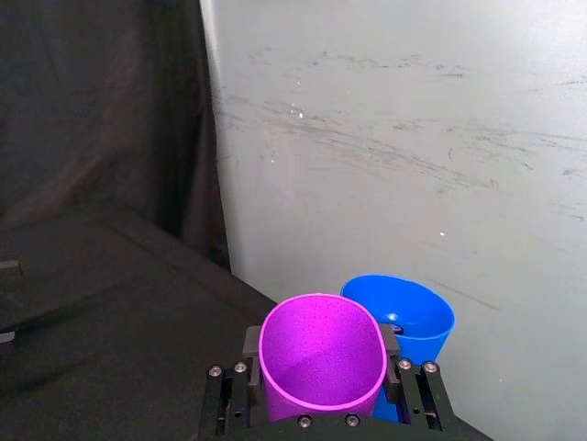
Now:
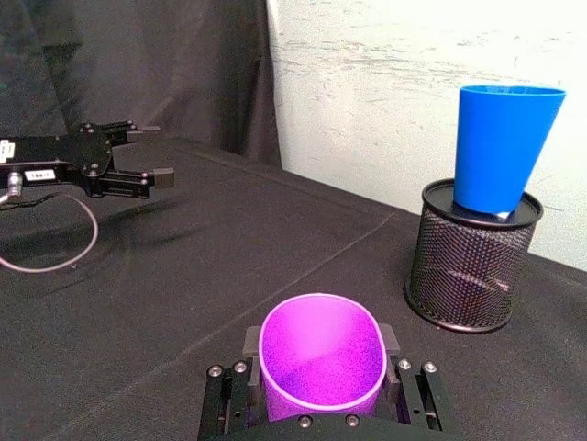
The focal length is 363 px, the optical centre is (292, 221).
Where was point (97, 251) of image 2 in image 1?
out of view
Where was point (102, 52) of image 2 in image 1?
[13, 114]
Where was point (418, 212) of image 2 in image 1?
hidden
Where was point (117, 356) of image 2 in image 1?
out of view
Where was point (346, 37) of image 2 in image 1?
[286, 100]
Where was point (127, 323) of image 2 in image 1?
out of view
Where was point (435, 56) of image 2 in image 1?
[372, 134]
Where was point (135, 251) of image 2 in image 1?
out of view
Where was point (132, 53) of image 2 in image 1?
[51, 114]
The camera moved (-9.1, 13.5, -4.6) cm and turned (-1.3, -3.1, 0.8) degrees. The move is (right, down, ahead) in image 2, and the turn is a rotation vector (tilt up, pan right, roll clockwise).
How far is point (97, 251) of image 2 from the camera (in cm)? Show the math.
In image 1: out of view, so can't triangulate
Depth ≈ 39.8 cm
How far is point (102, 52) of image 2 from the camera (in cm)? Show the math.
In image 1: (13, 114)
Lens distortion: small
With the camera's turn undone = (13, 114) rotated by (1.3, 3.1, -0.8) degrees = (40, 113)
Parallax in x = 40 − 102 = -62 px
Pixels from centre = 40 − 292 = -252 px
Depth = (focal length × move right − pixels from centre × move ahead) / parallax = (363 × (-9.1) − (-252) × (-4.6)) / (-62) = (-3303.3 − 1159.2) / (-62) = -4462.5 / (-62) = 72.0 cm
